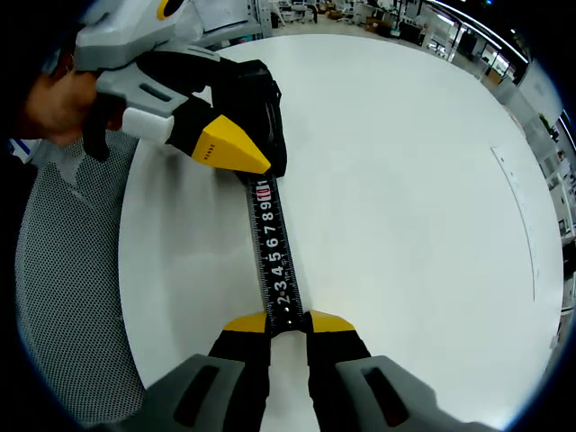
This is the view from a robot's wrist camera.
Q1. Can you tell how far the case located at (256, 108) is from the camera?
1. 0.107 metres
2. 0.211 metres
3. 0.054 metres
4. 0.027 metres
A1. 1. 0.107 metres

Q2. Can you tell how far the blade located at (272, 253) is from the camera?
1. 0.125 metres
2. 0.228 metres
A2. 1. 0.125 metres

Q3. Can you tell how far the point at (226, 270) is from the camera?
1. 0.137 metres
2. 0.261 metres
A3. 1. 0.137 metres

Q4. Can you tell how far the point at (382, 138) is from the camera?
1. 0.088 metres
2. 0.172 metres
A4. 2. 0.172 metres

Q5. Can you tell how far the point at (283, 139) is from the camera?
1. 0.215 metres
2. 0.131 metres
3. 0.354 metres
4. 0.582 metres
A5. 2. 0.131 metres

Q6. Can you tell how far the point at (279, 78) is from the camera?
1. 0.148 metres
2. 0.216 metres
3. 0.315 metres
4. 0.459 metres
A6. 2. 0.216 metres

